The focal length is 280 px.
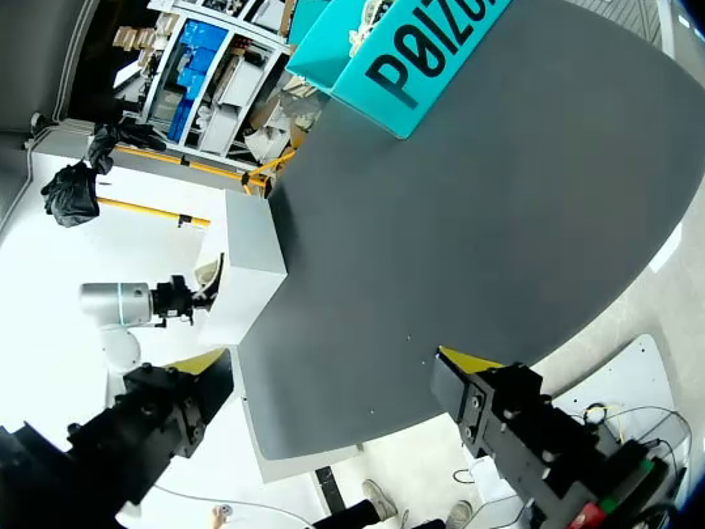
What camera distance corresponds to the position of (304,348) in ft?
1.754

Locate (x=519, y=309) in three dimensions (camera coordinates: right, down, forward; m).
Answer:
(0.180, 0.049, 0.253)

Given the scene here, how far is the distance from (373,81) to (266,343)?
2.041ft

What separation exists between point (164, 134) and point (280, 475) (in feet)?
9.070

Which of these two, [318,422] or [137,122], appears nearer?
[318,422]

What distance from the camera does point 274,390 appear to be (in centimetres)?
60.8

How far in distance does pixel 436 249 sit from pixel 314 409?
37.7 cm

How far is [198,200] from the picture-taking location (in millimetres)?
2064

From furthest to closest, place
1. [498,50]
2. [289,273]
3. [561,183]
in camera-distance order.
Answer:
[289,273] → [498,50] → [561,183]

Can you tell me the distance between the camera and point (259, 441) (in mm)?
644

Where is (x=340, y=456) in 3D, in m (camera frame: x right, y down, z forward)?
(-0.046, 1.047, 1.239)

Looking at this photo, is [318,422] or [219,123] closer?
[318,422]

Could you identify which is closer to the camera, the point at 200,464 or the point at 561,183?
the point at 561,183

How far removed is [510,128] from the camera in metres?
0.273

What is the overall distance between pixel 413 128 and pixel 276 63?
2317 millimetres

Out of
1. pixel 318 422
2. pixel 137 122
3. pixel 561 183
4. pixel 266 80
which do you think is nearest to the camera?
pixel 561 183

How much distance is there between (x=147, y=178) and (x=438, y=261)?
236.6 centimetres

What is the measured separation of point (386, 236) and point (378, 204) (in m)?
0.057

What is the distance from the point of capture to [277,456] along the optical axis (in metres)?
0.565

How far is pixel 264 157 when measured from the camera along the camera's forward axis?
2474 mm

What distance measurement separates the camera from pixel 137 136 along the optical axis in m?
1.436

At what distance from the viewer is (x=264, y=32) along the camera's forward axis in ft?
4.631

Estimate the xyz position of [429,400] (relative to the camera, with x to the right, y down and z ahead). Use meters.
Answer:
(0.101, 0.174, 0.315)
